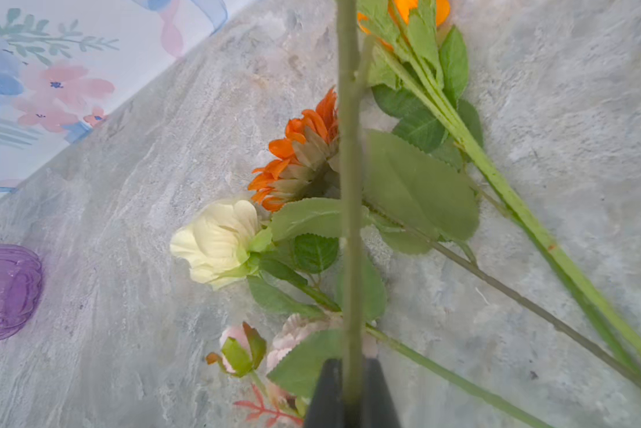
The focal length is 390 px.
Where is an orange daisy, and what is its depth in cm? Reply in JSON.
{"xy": [305, 152], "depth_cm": 25.5}
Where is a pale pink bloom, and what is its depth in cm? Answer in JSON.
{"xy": [61, 81], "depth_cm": 50.2}
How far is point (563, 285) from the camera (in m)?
0.214
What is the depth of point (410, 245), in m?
0.240
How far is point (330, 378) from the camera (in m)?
0.085
